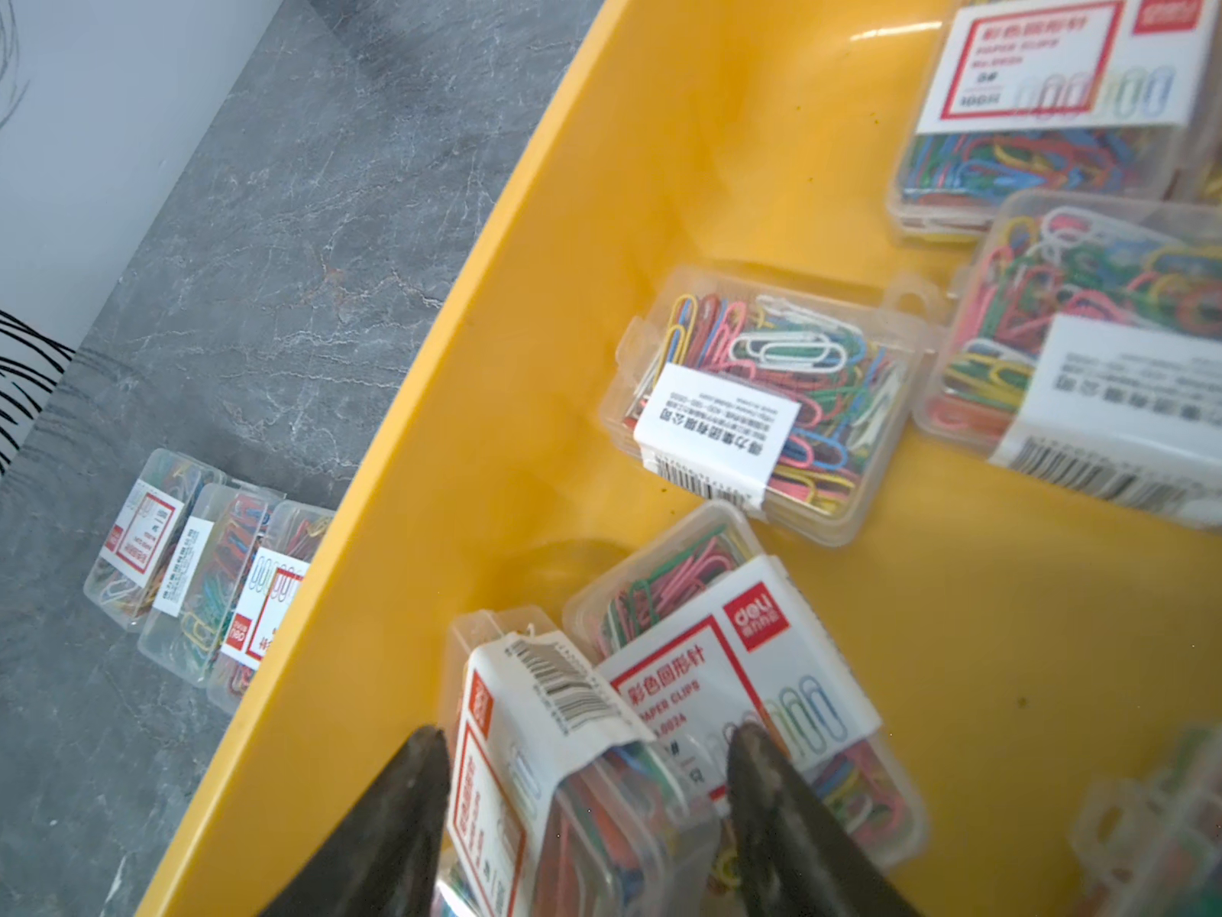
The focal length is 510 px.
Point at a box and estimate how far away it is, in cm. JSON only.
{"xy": [767, 405], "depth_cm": 12.0}
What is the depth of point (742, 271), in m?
0.159
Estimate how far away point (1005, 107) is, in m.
0.119
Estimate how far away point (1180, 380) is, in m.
0.089
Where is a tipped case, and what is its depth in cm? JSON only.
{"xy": [552, 763], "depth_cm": 9.2}
